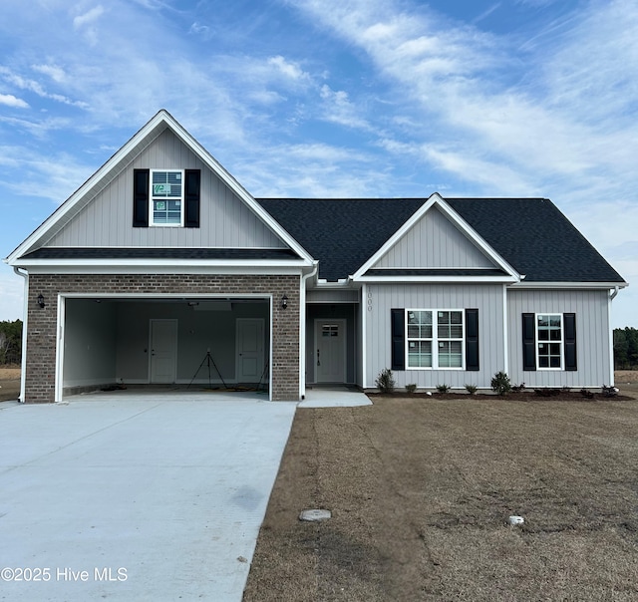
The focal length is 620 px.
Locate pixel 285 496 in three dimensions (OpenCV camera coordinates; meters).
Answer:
(-0.33, 1.96, 6.19)

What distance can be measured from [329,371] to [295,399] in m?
4.85

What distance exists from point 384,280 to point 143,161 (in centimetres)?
642

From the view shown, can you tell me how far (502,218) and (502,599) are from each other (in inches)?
681

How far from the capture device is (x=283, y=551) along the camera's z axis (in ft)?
15.4

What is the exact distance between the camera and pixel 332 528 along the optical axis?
5199mm

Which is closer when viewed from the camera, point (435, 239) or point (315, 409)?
point (315, 409)

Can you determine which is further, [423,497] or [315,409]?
[315,409]

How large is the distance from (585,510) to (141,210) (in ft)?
37.3

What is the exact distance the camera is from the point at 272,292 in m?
13.8

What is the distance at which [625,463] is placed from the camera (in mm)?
7672

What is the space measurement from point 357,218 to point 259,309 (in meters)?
4.42

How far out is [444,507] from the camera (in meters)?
5.79

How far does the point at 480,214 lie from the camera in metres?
20.1

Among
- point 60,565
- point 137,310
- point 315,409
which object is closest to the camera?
point 60,565

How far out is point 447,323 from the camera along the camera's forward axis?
51.9 feet

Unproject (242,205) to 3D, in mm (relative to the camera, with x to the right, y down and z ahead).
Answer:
(-1741, -2173, 14117)

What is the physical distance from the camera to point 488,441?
30.1 ft

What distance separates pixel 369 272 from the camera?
15805 millimetres

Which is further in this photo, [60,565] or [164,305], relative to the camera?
[164,305]

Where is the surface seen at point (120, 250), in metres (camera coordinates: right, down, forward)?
(-4.49, -1.14, 13.97)

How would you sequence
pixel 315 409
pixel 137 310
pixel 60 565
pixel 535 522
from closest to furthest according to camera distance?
pixel 60 565, pixel 535 522, pixel 315 409, pixel 137 310

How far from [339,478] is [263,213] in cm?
820
